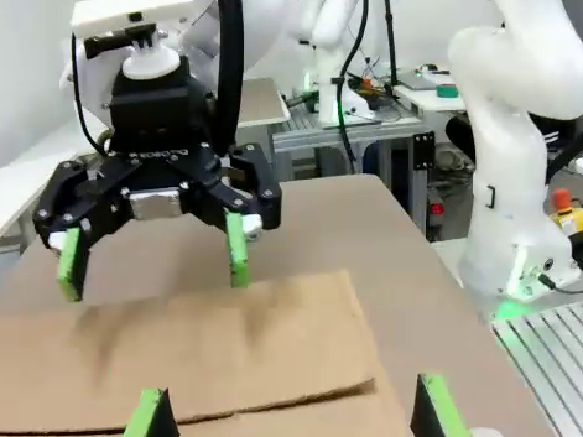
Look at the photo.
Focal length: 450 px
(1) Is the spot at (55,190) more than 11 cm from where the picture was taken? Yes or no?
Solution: yes
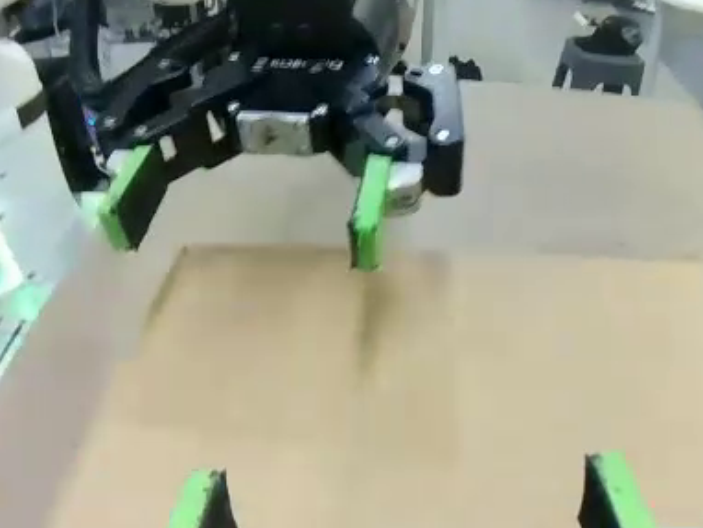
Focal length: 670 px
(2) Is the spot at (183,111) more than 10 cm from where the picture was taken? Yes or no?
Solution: yes
